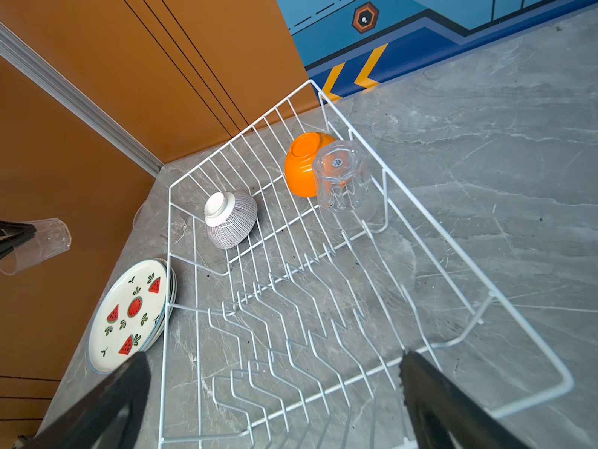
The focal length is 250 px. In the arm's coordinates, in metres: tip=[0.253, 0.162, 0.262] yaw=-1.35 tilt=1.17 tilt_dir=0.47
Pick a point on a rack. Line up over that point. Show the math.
Rack: pixel (301, 310)
Going straight down, the gripper lands at: (391, 398)
Gap right in the image ~ -0.096 m
Gap up in the image ~ 0.103 m
Image right, in the arm's axes = (cos(yaw), sin(yaw)) = (cos(-1.35), sin(-1.35)) = (0.219, -0.976)
Image up, in the arm's axes = (-sin(yaw), cos(yaw)) = (0.976, 0.219)
Move = gap right * image right + gap up * image up = -0.096 * (0.219, -0.976) + 0.103 * (0.976, 0.219) = (0.080, 0.116) m
Target = tip + move = (0.253, 0.162) + (0.080, 0.116) = (0.333, 0.278) m
Distance to move = sqrt(0.080**2 + 0.116**2) = 0.141 m
Lined up before moving (within 0.02 m)? 0.141 >= 0.02, so no
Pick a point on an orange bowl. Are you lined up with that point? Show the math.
Orange bowl: pixel (306, 145)
Going straight down, the gripper lands at: (391, 398)
Gap right in the image ~ -0.032 m
Gap up in the image ~ 0.324 m
Image right, in the arm's axes = (cos(yaw), sin(yaw)) = (cos(-1.35), sin(-1.35)) = (0.219, -0.976)
Image up, in the arm's axes = (-sin(yaw), cos(yaw)) = (0.976, 0.219)
Move = gap right * image right + gap up * image up = -0.032 * (0.219, -0.976) + 0.324 * (0.976, 0.219) = (0.309, 0.102) m
Target = tip + move = (0.253, 0.162) + (0.309, 0.102) = (0.562, 0.264) m
Distance to move = sqrt(0.309**2 + 0.102**2) = 0.325 m
Lined up (within 0.02 m)? 0.325 >= 0.02, so no
